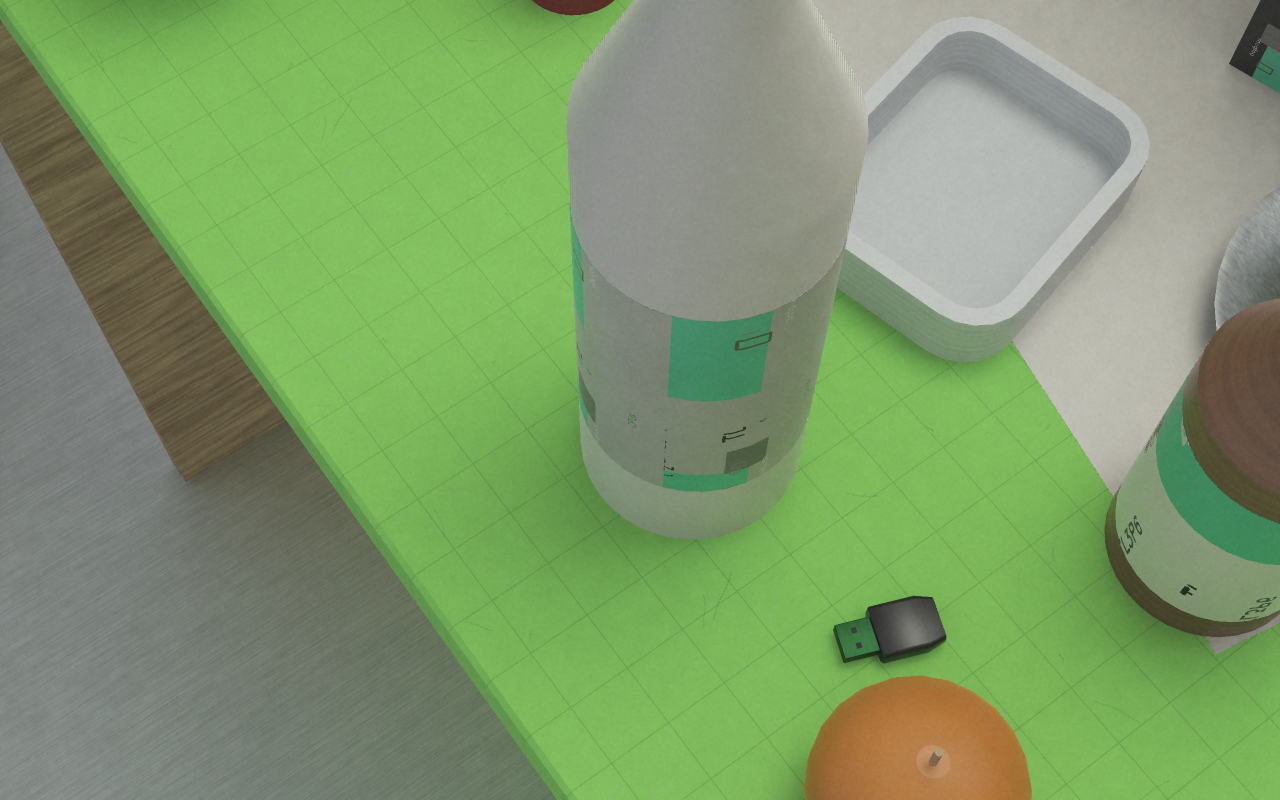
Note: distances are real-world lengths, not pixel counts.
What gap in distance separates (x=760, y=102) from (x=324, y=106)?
1.014 ft

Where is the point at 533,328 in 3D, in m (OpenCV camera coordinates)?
(-0.038, -0.025, 0.633)

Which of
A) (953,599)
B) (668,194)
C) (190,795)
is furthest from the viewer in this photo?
(190,795)

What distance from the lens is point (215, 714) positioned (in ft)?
4.274

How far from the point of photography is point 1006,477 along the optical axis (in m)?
0.608

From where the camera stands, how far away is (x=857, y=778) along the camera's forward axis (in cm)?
50.5

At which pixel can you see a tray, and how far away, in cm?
[982, 186], 65.7 cm

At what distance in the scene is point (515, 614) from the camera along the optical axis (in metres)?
0.585

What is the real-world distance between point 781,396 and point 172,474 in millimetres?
962

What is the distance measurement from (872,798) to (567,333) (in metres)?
0.209

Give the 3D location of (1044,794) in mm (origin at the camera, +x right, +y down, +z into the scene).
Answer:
(127, 124, 560)

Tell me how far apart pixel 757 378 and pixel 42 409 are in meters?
1.046

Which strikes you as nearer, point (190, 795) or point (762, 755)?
point (762, 755)

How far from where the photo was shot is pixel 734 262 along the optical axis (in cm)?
43.7

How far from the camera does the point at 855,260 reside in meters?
0.618

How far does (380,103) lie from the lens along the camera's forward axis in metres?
0.675

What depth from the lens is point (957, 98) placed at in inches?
26.58

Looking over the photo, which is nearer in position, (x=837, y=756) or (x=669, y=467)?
(x=837, y=756)
